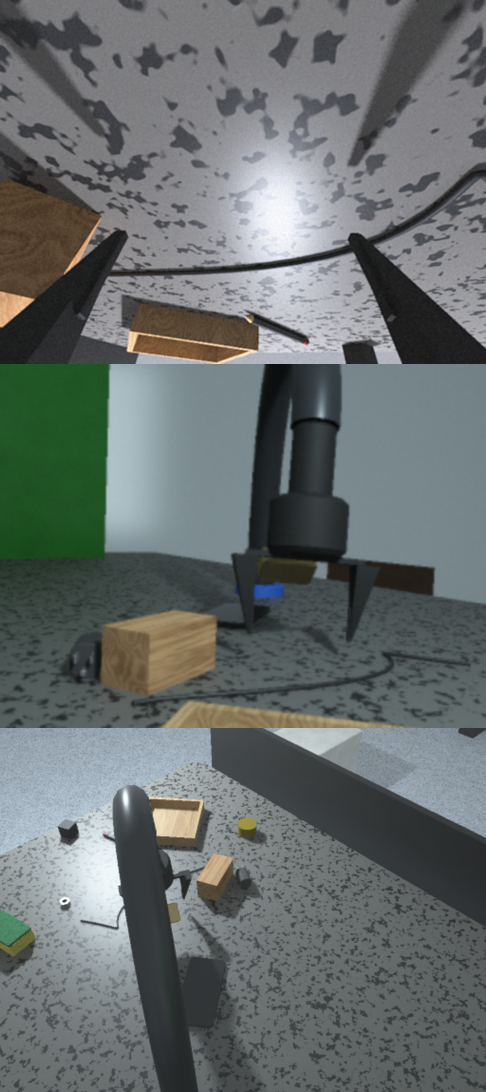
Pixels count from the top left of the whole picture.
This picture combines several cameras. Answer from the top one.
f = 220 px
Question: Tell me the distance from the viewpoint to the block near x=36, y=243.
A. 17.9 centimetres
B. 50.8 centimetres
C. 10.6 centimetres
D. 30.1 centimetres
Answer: C

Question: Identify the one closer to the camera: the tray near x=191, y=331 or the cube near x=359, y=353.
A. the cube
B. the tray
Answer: B

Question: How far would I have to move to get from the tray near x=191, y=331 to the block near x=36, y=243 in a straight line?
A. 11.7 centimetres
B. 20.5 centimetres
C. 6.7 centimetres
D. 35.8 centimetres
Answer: B

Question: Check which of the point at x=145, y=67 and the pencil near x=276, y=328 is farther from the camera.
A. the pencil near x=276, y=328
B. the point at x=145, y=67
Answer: A

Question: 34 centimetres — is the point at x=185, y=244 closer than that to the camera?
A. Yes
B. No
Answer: A

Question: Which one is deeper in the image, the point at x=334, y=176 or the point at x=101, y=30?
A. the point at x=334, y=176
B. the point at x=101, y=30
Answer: A

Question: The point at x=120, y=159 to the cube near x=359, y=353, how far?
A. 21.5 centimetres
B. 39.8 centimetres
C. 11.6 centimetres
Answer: B

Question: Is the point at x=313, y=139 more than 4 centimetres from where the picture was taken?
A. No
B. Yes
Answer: B

